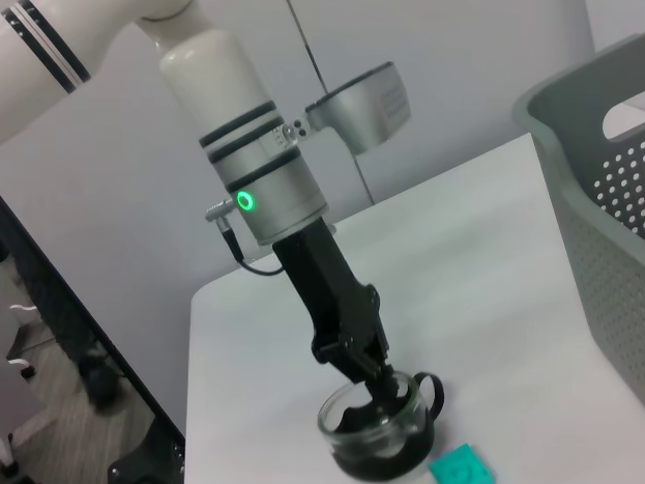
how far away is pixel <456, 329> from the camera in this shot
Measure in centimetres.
54.3 cm.
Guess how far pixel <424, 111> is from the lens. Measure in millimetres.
794 mm.
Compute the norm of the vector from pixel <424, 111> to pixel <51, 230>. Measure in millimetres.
484 mm.
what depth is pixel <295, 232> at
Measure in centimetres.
40.0 cm.
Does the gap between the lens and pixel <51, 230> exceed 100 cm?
Nope.
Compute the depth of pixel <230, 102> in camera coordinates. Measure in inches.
15.1 in.
